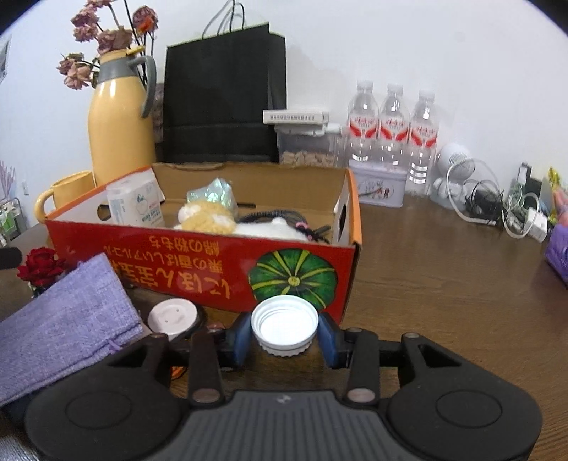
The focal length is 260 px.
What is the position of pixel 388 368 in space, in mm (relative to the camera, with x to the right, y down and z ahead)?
(65, 71, 146)

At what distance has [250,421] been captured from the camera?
0.05 meters

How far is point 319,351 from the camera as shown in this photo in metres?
0.17

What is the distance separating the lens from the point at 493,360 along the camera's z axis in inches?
5.89

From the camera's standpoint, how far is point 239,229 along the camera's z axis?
21.3 centimetres

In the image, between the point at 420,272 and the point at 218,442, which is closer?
the point at 218,442

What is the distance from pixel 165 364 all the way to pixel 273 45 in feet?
1.70

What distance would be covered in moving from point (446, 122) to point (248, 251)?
1.756 feet

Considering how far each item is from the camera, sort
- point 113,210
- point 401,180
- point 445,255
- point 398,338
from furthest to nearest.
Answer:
point 401,180
point 445,255
point 113,210
point 398,338

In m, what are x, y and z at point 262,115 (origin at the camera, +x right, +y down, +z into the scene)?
(-0.040, -0.254, 0.427)

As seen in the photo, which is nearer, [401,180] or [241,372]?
[241,372]

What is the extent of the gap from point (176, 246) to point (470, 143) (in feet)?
1.97

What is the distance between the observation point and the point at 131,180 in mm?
260

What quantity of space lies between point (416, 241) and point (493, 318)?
0.508 feet

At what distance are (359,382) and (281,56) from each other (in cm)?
56.7

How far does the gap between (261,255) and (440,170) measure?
0.48 meters

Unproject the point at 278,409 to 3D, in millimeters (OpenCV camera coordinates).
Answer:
(-2, 34, 52)

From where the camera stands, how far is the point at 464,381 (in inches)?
2.08

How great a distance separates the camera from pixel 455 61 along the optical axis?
1.156 ft

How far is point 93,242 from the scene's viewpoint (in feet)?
0.65

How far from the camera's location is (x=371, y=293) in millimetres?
228

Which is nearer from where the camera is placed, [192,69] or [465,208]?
[192,69]

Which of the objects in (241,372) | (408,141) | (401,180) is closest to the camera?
(241,372)
